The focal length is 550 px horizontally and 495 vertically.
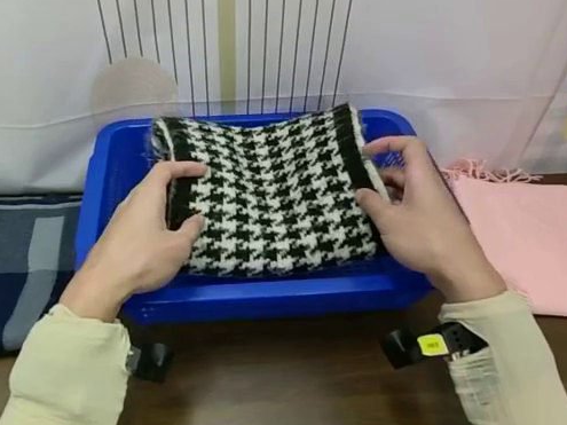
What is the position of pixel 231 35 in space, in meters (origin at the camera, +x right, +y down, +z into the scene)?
(-0.052, -0.198, 0.541)

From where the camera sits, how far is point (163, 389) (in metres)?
0.486

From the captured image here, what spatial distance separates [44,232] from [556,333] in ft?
1.730

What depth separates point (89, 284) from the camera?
35.1 cm

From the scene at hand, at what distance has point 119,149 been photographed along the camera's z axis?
0.573 meters

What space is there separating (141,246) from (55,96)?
10.39 inches

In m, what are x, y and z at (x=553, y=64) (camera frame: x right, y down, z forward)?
(0.283, -0.173, 0.601)

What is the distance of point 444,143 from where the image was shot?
2.219 ft

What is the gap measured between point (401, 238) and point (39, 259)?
0.367 meters

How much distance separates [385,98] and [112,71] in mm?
302

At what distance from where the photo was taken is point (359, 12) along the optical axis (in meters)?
0.543

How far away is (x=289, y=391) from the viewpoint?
0.497 m

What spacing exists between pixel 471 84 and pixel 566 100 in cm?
11.8

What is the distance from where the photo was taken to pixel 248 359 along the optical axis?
1.695ft

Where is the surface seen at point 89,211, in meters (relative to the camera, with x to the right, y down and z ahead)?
(-0.180, 0.000, 0.496)

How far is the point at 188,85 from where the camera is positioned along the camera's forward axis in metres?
0.579

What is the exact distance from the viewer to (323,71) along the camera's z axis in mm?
591
